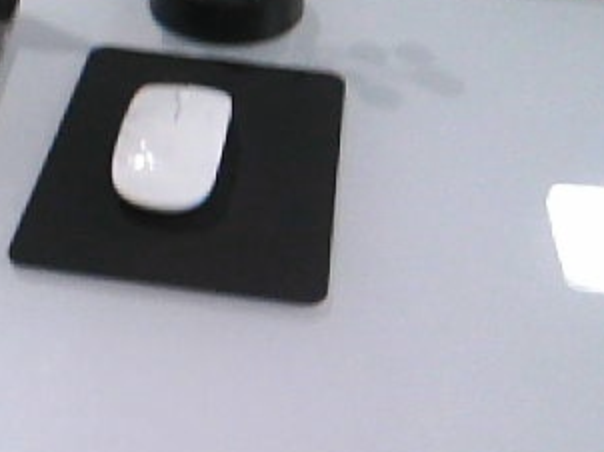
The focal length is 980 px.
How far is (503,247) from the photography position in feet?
1.78

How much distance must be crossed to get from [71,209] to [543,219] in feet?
0.84

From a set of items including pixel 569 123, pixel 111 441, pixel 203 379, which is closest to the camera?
pixel 111 441

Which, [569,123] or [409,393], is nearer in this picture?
[409,393]

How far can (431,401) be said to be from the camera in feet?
1.51

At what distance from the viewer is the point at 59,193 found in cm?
52.6

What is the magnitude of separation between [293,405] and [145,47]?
0.30 metres

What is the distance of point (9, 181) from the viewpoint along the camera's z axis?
531 millimetres

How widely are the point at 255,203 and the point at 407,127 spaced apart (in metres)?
0.12

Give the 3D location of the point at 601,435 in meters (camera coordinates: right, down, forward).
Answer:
(0.133, 0.094, 0.458)

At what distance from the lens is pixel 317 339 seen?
0.48 m

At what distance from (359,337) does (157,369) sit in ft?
0.33

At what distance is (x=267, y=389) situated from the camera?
1.479 ft

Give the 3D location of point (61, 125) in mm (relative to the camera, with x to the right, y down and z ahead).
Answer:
(-141, -60, 571)

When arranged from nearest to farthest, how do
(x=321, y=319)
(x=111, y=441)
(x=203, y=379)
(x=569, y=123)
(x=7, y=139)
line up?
1. (x=111, y=441)
2. (x=203, y=379)
3. (x=321, y=319)
4. (x=7, y=139)
5. (x=569, y=123)

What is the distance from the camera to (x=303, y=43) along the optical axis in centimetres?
66.7

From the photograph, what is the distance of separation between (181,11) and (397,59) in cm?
14.4

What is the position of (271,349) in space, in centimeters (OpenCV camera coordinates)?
(-1.4, 5.9, 46.8)

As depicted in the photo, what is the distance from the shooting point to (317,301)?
1.619 ft

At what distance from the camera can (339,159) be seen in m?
0.58

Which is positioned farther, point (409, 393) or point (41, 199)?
point (41, 199)

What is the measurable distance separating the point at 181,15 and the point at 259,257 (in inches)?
8.44

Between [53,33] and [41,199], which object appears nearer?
[41,199]
